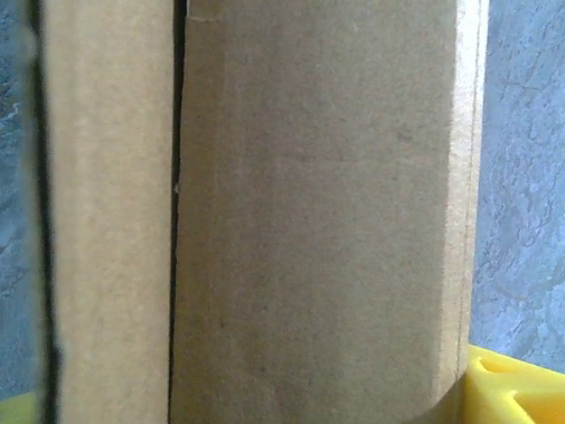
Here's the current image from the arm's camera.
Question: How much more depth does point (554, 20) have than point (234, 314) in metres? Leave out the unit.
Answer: 0.156

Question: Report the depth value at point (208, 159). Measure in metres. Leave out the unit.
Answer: 0.069

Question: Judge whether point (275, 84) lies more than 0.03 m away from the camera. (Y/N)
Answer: Y.

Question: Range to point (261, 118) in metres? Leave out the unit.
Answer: 0.068

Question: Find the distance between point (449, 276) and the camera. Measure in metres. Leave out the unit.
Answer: 0.067

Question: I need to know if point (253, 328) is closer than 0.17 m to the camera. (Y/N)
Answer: Y.

